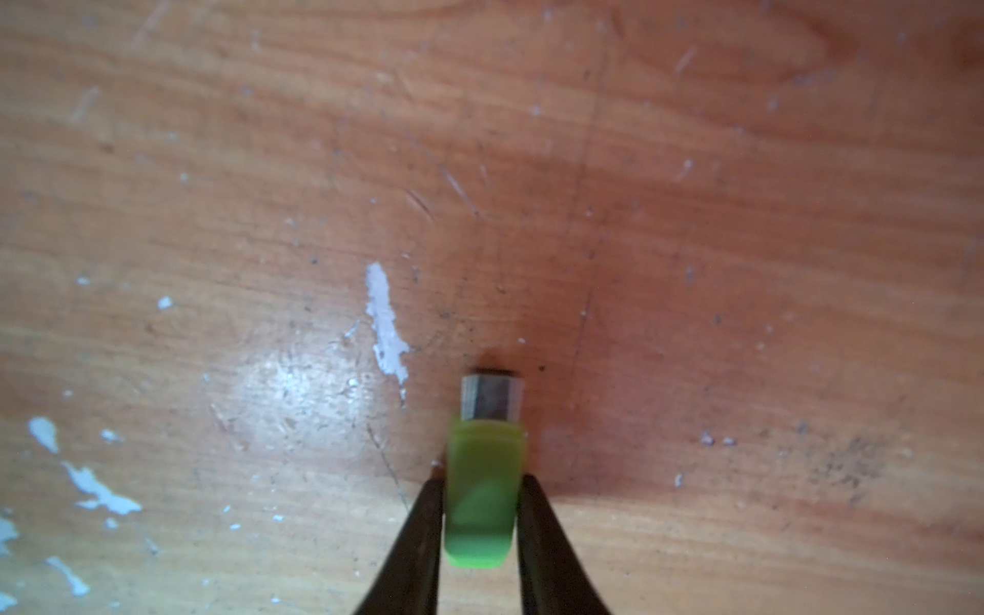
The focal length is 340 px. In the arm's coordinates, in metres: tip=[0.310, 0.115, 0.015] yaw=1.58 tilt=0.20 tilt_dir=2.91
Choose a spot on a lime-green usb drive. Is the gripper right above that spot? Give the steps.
Lime-green usb drive: at (487, 443)
Going straight down, the gripper lands at: (483, 496)
Gap right in the image ≈ 0.000 m
Gap up in the image ≈ 0.021 m
Image right, in the arm's axes = (cos(yaw), sin(yaw)) = (cos(1.58), sin(1.58)) = (-0.009, 1.000)
Image up, in the arm's axes = (-sin(yaw), cos(yaw)) = (-1.000, -0.009)
Move = gap right × image right + gap up × image up = 0.000 × (-0.009, 1.000) + 0.021 × (-1.000, -0.009) = (-0.021, 0.000) m
Goal = tip + move = (0.310, 0.115) + (-0.021, 0.000) = (0.289, 0.115) m
Distance to move = √((-0.021)² + 0.000²) = 0.021 m
Lined up (within 0.02 m)? 0.021 ≥ 0.02, so no
